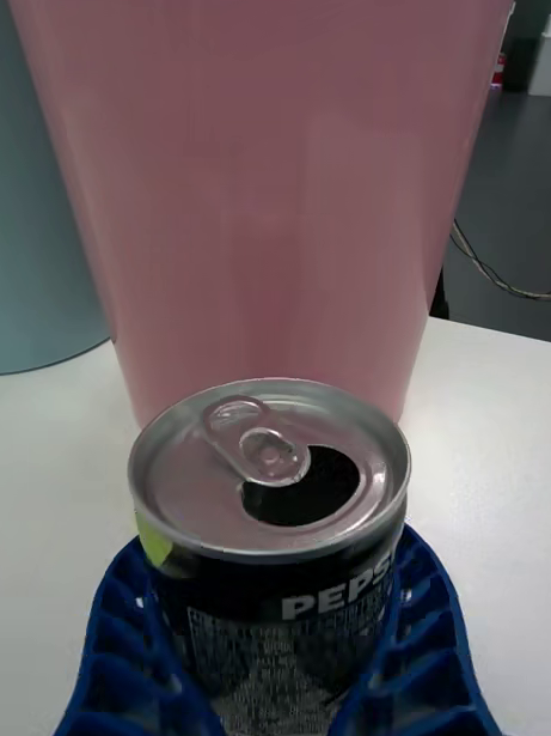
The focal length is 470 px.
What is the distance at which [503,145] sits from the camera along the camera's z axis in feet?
11.698

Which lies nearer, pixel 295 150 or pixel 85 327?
pixel 295 150

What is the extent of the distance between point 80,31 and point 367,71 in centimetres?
6.7

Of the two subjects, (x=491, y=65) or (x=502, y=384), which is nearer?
(x=491, y=65)

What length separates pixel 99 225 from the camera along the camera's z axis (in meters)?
0.146

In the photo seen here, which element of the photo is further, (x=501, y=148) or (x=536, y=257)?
(x=501, y=148)

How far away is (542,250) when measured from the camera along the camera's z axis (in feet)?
7.182

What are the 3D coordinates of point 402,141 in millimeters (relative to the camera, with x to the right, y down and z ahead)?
(33, -60, 123)

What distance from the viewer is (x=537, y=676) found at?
15.0 cm

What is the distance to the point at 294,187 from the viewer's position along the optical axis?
0.123m

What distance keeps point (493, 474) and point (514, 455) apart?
1.8 cm

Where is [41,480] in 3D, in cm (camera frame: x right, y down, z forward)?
(-10.5, 5.1, 20.9)

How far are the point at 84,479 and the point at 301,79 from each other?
18.0 cm

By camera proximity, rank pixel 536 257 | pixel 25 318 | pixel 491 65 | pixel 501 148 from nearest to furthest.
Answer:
pixel 491 65, pixel 25 318, pixel 536 257, pixel 501 148

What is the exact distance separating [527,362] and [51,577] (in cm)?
26.7

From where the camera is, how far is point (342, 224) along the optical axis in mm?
133

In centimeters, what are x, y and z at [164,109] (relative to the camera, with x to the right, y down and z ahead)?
(-2.7, -6.2, 11.1)

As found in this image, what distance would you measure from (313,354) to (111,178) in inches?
3.23

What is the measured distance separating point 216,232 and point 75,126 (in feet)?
0.155

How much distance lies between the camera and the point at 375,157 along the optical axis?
0.123 metres

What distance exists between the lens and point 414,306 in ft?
0.573

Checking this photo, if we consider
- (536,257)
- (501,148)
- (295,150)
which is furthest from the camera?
(501,148)

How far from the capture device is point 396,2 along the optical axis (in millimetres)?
102
